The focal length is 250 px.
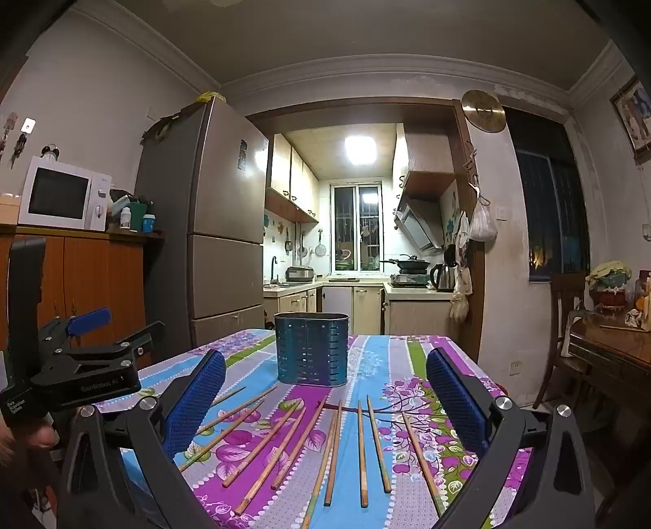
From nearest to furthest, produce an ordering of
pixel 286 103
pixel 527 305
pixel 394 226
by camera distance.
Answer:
pixel 527 305 < pixel 286 103 < pixel 394 226

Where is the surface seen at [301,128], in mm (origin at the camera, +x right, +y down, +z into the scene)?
(-179, -1170, 1729)

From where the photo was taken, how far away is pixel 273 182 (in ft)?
6.79

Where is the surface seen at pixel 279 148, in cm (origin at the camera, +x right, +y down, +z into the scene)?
(-42.7, -122.9, 214.8)

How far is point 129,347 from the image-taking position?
0.12 metres

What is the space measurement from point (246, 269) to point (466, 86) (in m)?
1.99

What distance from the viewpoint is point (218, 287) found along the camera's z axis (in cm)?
105.8

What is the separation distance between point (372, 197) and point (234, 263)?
295.5cm

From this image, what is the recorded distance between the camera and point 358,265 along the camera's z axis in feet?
12.22

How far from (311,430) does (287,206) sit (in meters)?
2.60

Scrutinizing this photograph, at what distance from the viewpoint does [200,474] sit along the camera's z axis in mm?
192

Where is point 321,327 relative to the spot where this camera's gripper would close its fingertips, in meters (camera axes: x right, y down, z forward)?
(-0.006, 0.058, 0.336)

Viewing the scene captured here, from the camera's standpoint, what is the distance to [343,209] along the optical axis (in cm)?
371.9

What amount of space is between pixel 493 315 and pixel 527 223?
2.095ft

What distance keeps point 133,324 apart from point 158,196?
2.043 ft

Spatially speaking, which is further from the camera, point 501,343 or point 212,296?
point 501,343

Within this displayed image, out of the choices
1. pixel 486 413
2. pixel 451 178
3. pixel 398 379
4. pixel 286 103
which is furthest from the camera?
pixel 451 178

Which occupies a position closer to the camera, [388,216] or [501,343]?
[501,343]

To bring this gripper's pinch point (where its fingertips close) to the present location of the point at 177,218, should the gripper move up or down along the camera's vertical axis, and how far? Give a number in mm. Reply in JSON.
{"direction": "up", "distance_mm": 291}

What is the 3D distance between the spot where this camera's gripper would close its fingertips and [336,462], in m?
0.21

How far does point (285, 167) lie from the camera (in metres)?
2.30

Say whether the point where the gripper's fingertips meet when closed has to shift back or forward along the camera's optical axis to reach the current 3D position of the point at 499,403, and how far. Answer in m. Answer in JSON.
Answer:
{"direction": "back", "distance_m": 0.067}

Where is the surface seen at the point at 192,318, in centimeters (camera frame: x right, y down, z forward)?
(-53.6, 16.7, 91.7)

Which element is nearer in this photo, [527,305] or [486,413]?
[486,413]

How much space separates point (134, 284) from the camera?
2.772 ft

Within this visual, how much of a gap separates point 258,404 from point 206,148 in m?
1.02

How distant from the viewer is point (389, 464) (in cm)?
22.7
